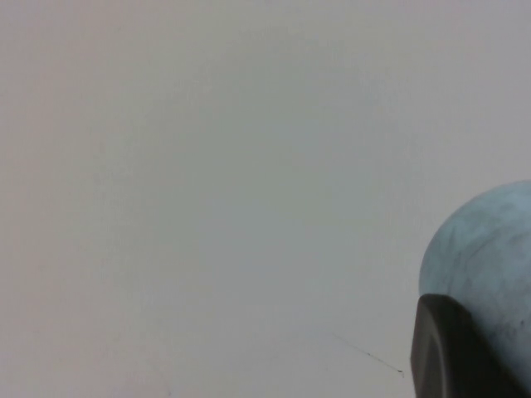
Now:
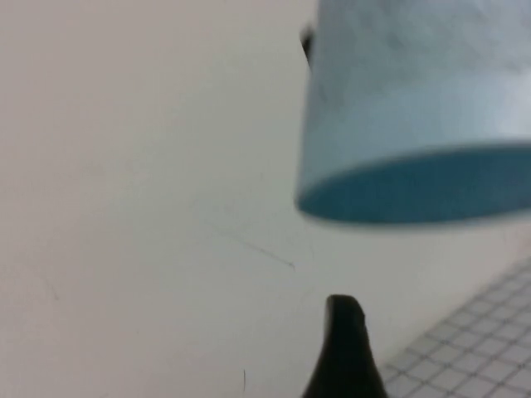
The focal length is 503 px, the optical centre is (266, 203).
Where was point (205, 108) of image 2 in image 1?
[324, 212]
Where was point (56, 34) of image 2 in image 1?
[197, 151]
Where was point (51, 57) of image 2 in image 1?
[192, 170]
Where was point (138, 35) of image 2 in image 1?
[267, 148]
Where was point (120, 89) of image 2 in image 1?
[249, 196]
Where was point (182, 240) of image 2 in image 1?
[300, 341]
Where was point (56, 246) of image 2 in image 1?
[185, 343]
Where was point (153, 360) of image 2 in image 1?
out of view
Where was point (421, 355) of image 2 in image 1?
out of view
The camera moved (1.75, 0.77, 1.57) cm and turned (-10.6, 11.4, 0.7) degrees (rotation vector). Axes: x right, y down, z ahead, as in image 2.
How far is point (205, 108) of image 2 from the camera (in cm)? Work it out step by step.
In image 1: (324, 212)
Lens distortion: small
Without the rotation = (324, 212) rotated by (10.6, -11.4, -0.7) degrees = (223, 118)
Parallax in x = 223 − 205 = 18 px
Pixels from centre = 223 − 266 = -43 px
Depth = (focal length × move right − pixels from centre × move ahead) ÷ parallax = (503 × 1.75 − (-43) × 1.57) ÷ 18 = (880.25 − (-67.51)) ÷ 18 = 947.76 ÷ 18 = 52.7 cm
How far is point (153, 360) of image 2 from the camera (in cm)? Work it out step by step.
In image 1: out of view, so can't triangulate
Depth ≈ 52.8 cm
